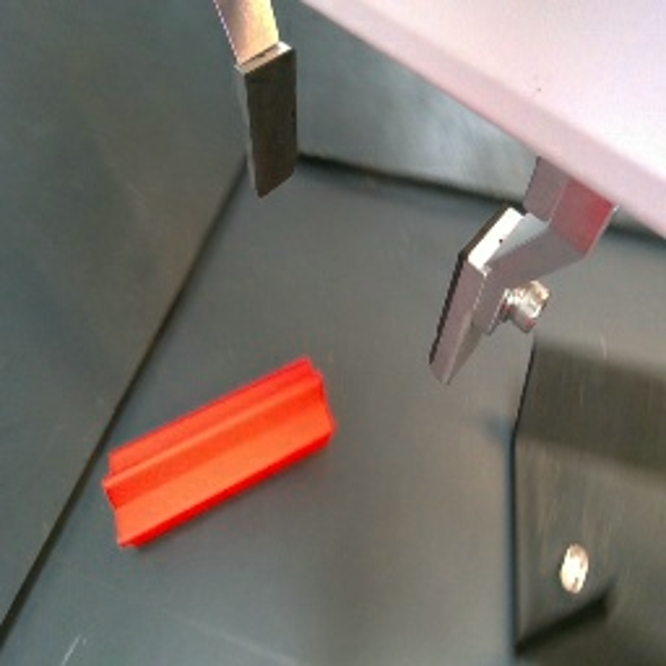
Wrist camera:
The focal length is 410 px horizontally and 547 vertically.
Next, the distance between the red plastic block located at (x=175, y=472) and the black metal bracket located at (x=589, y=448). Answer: around 20.1 centimeters
